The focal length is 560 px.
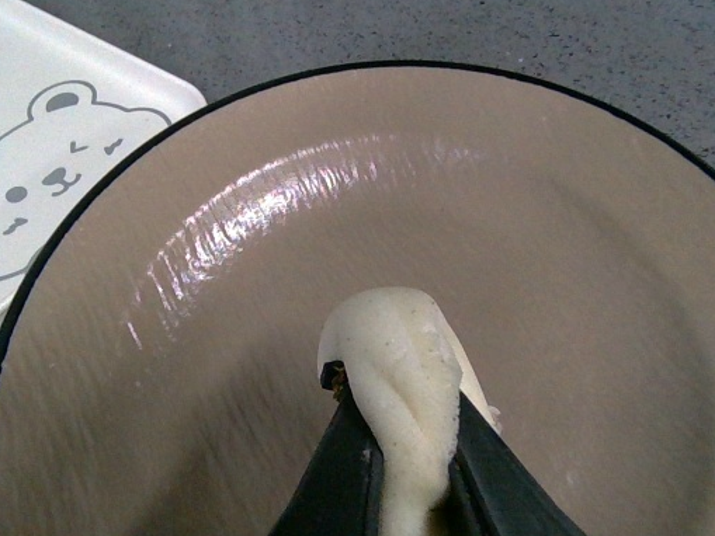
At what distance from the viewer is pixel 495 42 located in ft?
0.92

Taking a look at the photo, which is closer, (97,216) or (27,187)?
(97,216)

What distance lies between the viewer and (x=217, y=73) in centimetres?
28.2

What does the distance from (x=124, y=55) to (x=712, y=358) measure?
0.28 metres

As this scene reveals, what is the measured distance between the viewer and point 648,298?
0.16m

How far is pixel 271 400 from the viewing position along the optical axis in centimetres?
15.9

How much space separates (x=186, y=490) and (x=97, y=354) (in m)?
0.04

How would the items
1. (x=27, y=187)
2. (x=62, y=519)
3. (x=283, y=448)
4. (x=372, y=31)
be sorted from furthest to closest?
(x=372, y=31)
(x=27, y=187)
(x=283, y=448)
(x=62, y=519)

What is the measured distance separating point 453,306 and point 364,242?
0.121ft

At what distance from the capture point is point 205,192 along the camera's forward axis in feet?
0.61

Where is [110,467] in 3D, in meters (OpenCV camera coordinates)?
(-0.062, 0.051, 0.139)

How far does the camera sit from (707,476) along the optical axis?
0.428ft

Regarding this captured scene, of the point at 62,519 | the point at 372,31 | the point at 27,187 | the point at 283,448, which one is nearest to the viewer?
the point at 62,519

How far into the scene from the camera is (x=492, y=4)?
0.981 ft

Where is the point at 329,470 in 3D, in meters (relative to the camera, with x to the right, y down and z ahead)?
(-0.004, 0.026, 0.070)

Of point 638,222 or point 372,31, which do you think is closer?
point 638,222

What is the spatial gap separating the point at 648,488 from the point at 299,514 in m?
0.11

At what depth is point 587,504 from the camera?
13.6 cm

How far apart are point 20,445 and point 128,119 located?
179 millimetres

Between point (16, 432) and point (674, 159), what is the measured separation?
19.3 cm

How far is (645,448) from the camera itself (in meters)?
0.14

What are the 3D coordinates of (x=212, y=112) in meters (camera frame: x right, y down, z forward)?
(-0.049, -0.052, 0.187)

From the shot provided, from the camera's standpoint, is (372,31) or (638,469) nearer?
(638,469)
